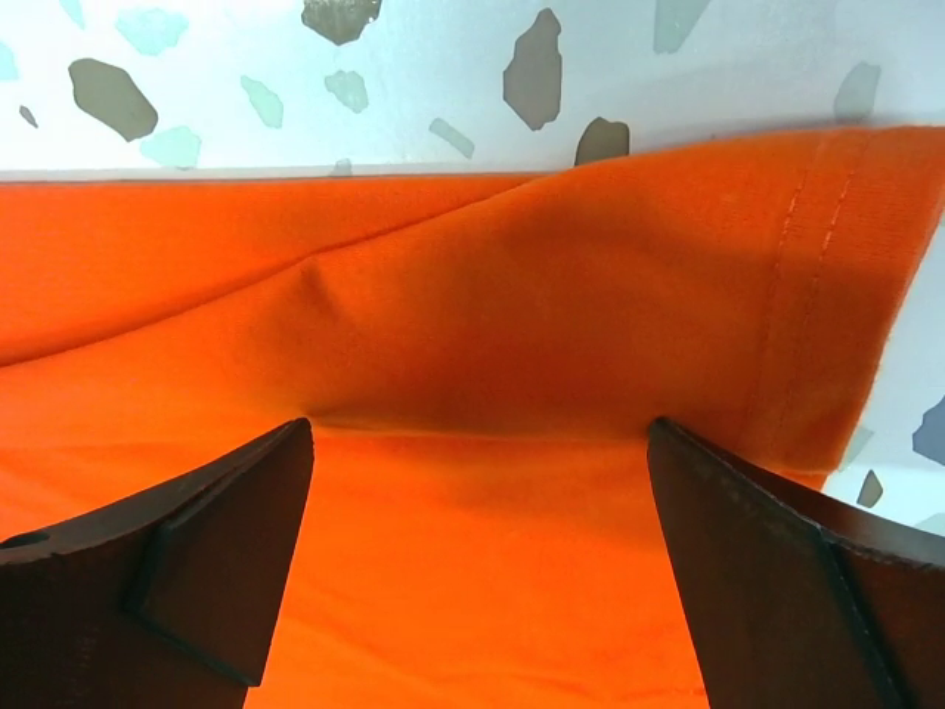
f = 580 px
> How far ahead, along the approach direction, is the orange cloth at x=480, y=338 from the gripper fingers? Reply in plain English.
Looking down the gripper's axis, the fingertips are behind the orange cloth by 1 cm.
